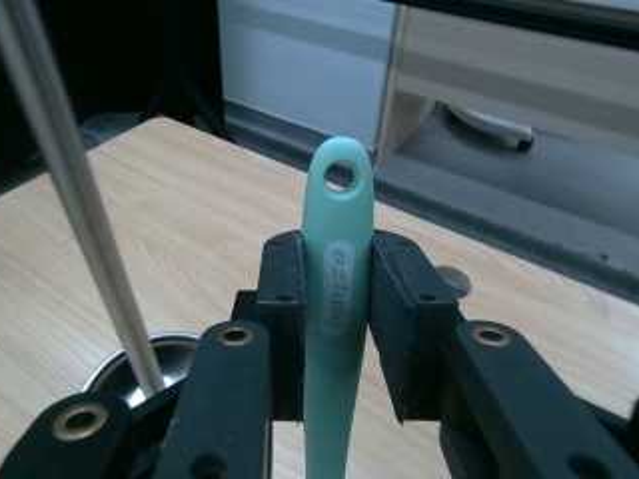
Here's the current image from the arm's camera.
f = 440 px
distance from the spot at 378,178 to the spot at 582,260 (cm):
73
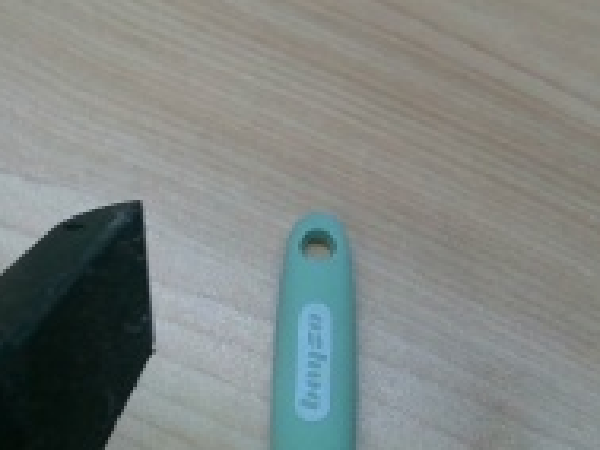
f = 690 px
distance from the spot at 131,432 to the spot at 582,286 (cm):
11
